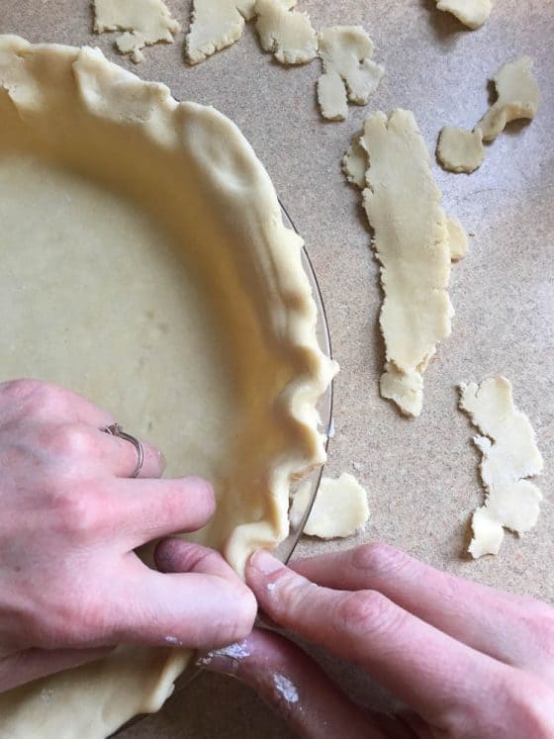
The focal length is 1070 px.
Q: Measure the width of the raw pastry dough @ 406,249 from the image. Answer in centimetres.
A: 3.5
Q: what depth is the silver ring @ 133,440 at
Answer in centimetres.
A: 35.5
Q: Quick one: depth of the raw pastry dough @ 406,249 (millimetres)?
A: 450
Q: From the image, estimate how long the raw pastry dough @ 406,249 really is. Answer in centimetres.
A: 12.6
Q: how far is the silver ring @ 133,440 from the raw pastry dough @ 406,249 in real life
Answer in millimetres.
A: 157
